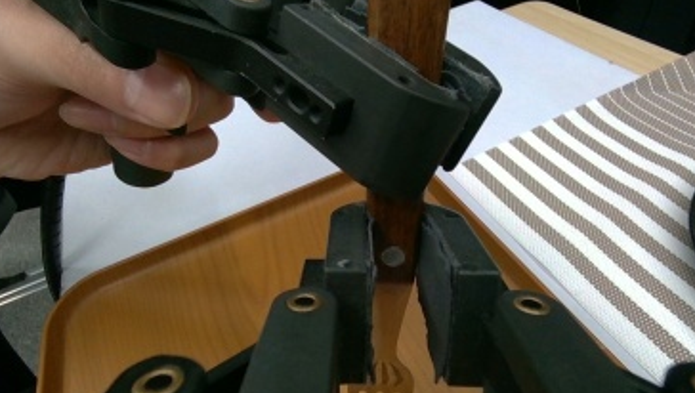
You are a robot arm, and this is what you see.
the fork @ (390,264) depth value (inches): 3.6
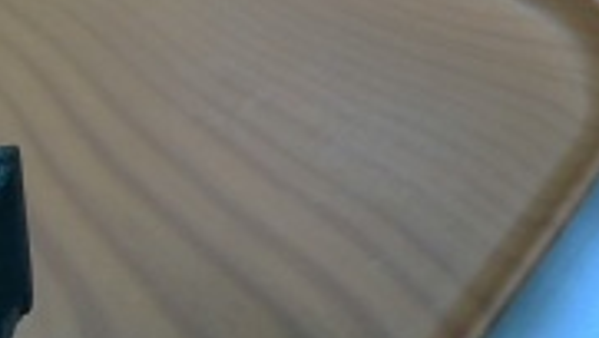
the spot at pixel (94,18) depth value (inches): 7.1
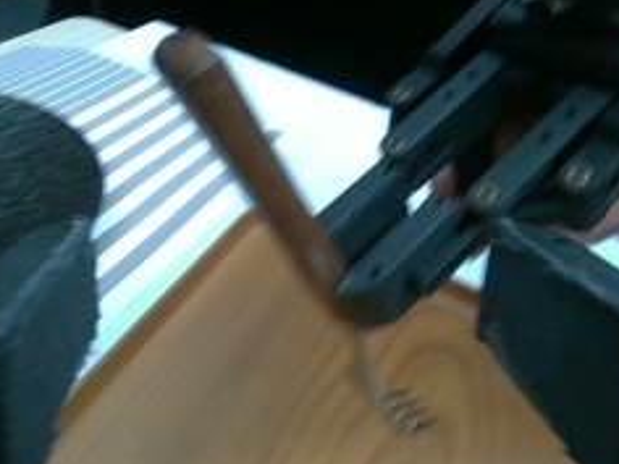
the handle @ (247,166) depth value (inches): 4.2
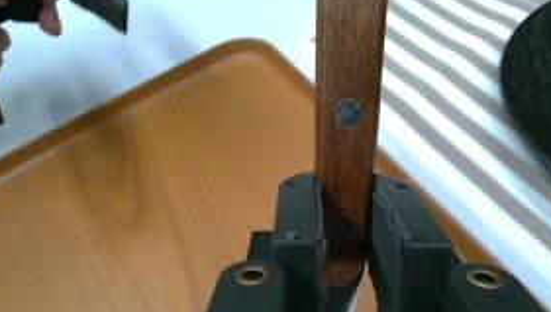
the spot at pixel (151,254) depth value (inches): 9.6
